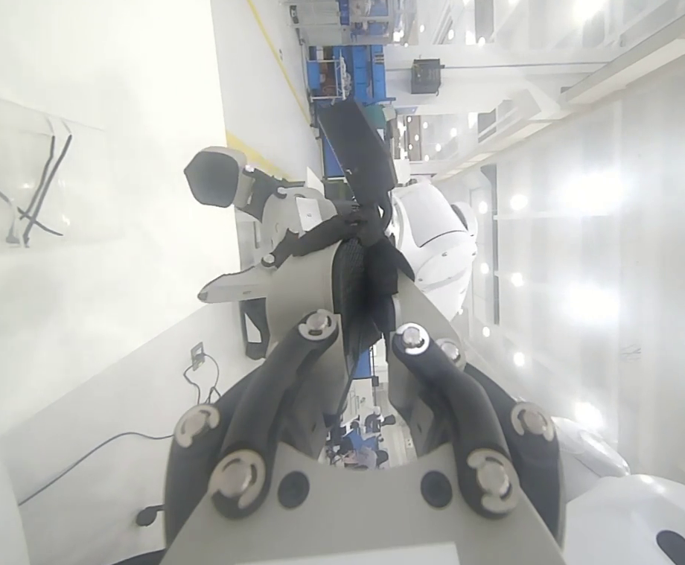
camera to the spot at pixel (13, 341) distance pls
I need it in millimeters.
About 269 mm from the camera.
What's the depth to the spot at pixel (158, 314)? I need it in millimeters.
Maybe 443 mm.
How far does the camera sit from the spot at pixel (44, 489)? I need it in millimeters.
1057 mm or so.
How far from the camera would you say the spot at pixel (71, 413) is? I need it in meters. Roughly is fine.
Approximately 1.13 m.
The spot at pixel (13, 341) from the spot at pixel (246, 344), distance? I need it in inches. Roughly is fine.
I'd say 92 in.
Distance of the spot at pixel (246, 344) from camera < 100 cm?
no
